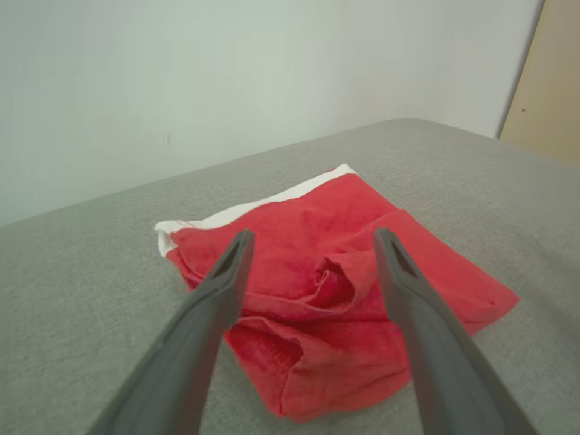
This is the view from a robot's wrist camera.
Query: Relative to the garment at (334, 283), how far back does the spot at pixel (564, 97) sit? Reply in plain English.
Result: About 63.4 cm further away.
Query: Kindly provide the distance between the garment at (334, 283) and the spot at pixel (564, 97). Reply in plain English.
Result: Straight line: 107.9 cm.
Query: Is the spot at pixel (95, 140) out past 80 cm from the camera?
Result: No
Query: Need the farther of the spot at pixel (301, 268) and the spot at pixel (335, 361) from the camera. Reply in plain English.
Result: The spot at pixel (301, 268), by depth.
Query: what depth is the spot at pixel (281, 57) at
Reply in plain English.
Result: Around 57.1 cm.
Query: From the camera, how far is the spot at pixel (422, 55)? Reply in plain English.
Result: I'd say 76.4 cm.
